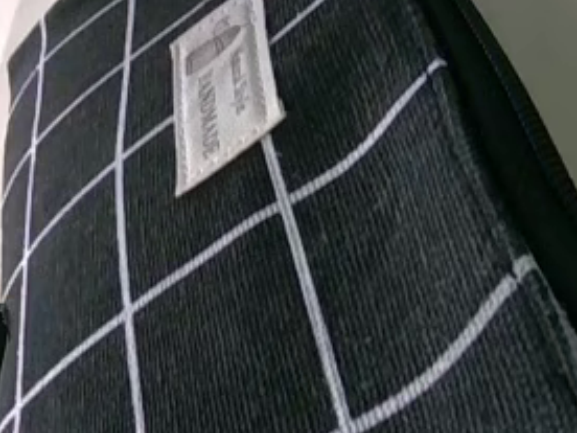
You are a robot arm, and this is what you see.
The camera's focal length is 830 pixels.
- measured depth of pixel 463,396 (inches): 3.7
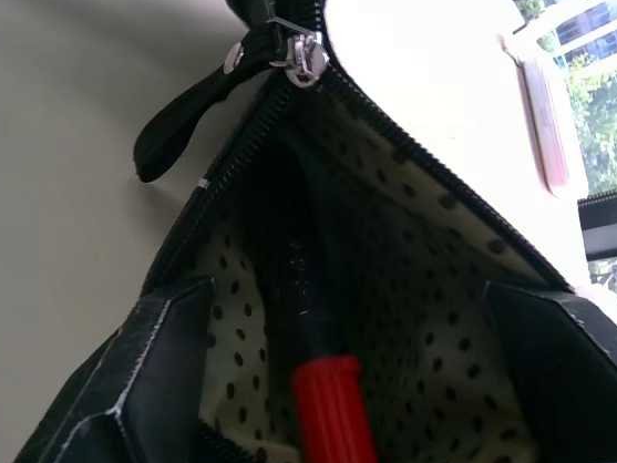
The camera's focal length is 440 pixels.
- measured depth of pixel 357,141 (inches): 3.9
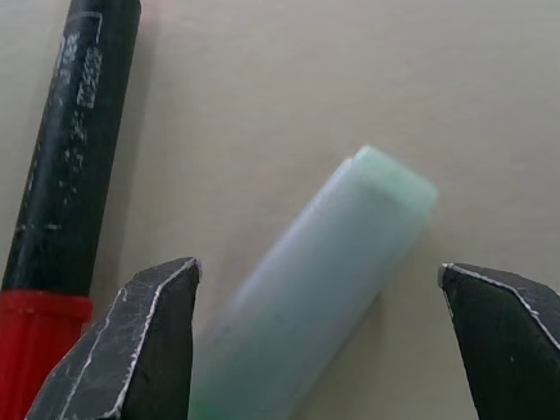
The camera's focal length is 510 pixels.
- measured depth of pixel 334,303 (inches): 4.4
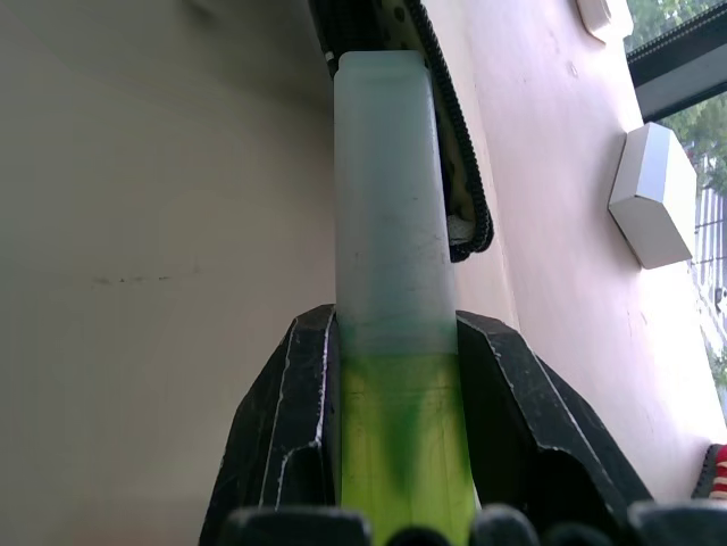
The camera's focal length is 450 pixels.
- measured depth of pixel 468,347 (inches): 3.3
